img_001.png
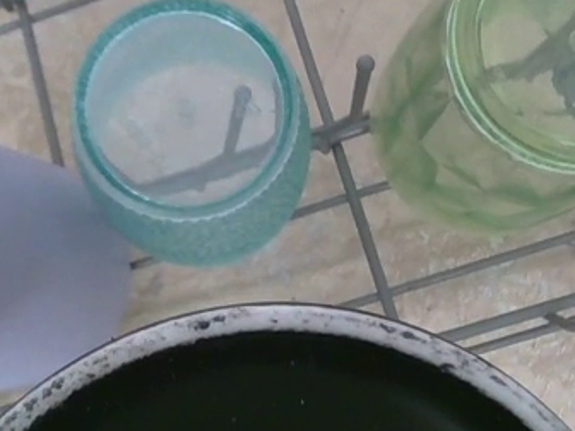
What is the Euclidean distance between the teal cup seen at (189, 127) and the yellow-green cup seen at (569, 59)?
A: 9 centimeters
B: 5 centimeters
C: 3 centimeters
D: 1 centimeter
A
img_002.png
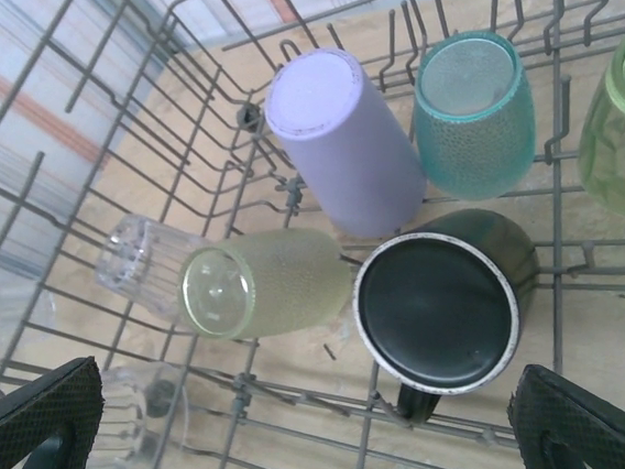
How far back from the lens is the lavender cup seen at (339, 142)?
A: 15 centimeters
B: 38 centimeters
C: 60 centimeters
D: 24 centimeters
D
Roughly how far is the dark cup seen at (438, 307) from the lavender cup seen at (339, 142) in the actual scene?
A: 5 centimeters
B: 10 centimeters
B
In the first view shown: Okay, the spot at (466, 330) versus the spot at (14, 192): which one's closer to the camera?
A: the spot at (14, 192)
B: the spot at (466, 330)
A
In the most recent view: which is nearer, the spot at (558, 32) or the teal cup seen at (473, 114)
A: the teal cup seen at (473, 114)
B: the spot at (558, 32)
A
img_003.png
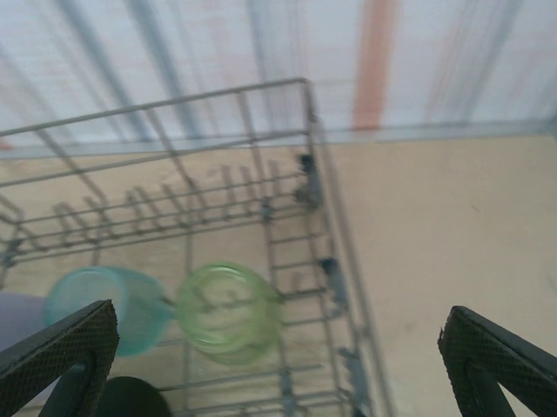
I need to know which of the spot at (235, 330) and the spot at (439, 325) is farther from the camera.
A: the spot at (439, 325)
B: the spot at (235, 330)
A
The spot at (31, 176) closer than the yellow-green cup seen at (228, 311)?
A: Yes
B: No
B
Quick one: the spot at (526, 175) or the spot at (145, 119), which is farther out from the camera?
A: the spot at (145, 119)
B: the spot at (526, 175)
A
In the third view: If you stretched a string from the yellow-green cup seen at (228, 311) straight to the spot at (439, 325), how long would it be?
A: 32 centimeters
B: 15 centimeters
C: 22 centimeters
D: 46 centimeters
C
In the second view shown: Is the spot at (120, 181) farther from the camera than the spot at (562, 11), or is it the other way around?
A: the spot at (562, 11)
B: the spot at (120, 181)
B
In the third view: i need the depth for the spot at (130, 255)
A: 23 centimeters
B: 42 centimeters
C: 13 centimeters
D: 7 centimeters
B
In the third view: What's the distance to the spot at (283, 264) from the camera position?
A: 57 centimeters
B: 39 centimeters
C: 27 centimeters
B
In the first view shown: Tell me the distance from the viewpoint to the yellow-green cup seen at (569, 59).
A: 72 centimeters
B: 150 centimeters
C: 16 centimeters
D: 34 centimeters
C
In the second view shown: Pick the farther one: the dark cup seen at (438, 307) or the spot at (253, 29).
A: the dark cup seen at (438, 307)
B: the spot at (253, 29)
B
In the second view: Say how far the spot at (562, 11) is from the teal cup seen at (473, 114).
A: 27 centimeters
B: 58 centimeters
A
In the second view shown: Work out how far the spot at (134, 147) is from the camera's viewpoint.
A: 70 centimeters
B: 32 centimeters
A
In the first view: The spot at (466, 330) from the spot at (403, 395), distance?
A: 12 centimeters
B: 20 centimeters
B
